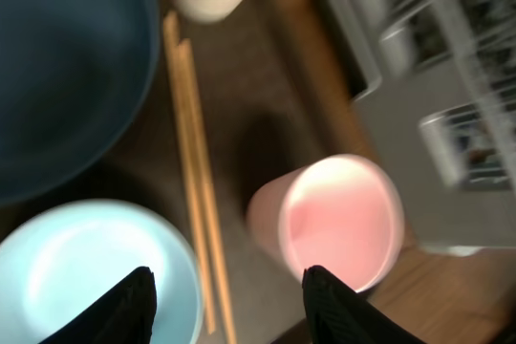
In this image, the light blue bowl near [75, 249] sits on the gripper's left.
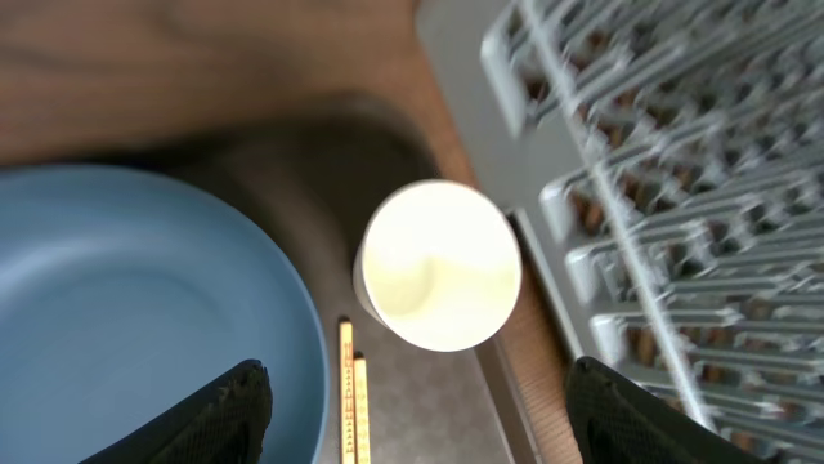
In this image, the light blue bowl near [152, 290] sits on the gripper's left.
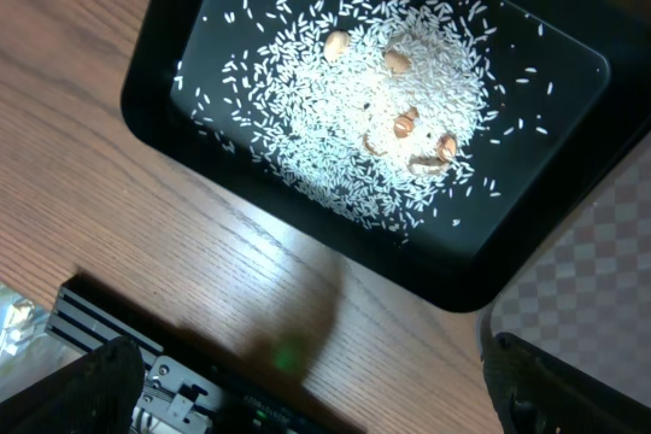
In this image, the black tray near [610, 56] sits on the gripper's right.
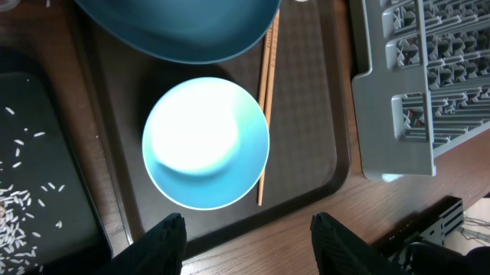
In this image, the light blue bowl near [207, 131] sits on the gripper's left.
